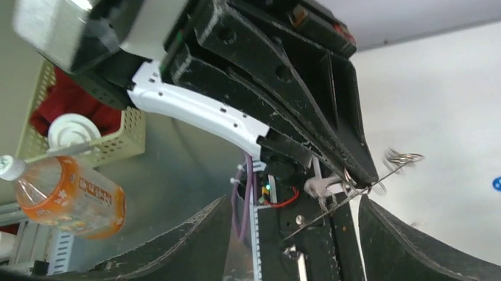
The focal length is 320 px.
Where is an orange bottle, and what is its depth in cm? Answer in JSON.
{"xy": [70, 199], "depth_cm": 45.0}
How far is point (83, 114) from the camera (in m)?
0.638
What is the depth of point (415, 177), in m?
0.516
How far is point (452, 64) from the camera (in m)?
0.600
